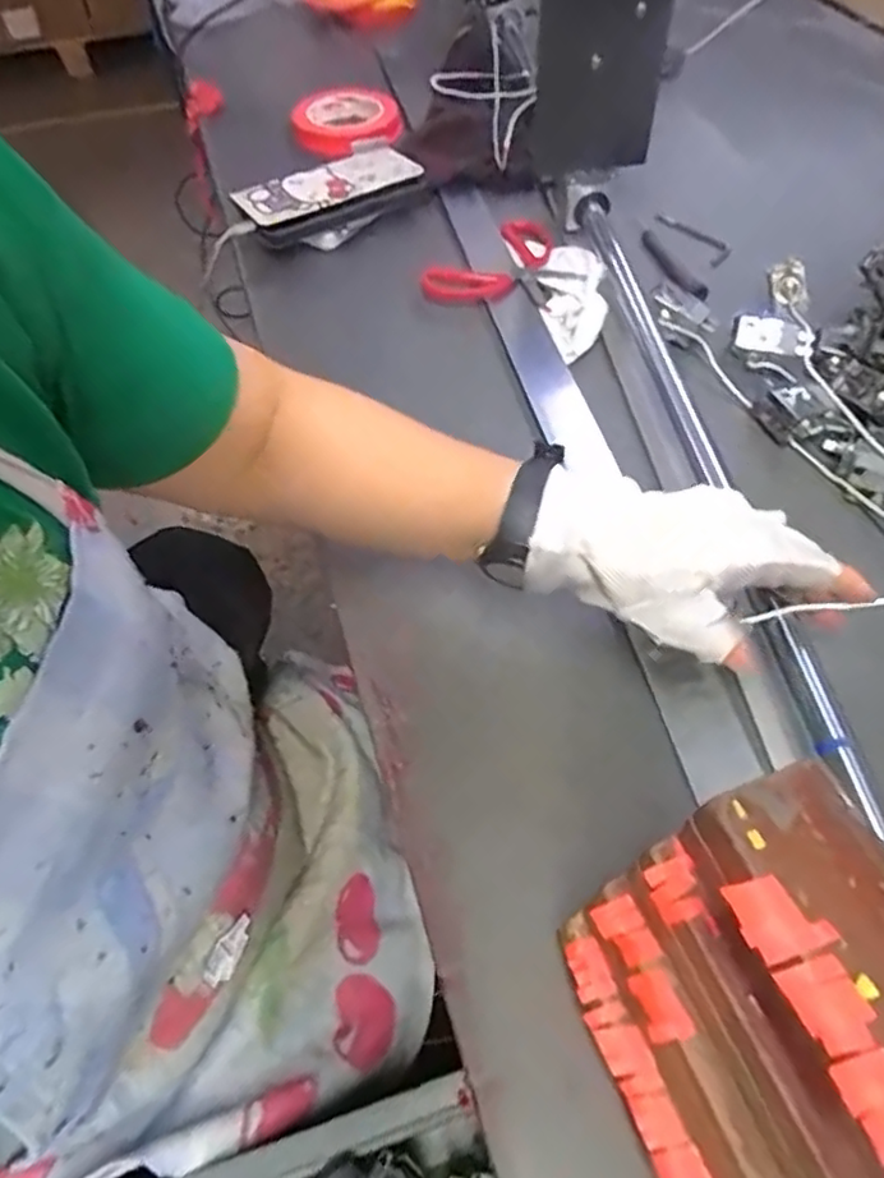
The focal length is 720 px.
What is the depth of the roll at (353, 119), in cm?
76.6
